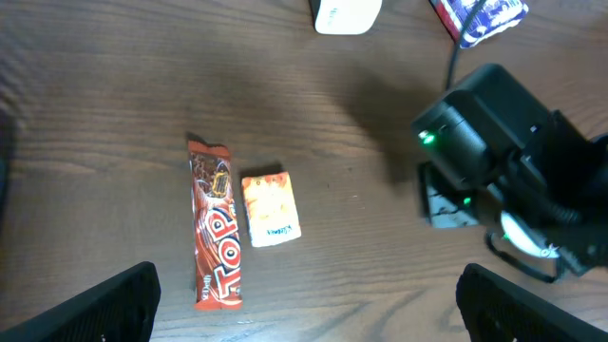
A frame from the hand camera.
Is the red candy bar on the gripper's right or left side?
[1] right [2] left
Answer:
2
How far in the gripper's pointing direction does the red candy bar lie beyond the fingertips?
[1] 5 inches [2] 12 inches [3] 8 inches
Answer:
3
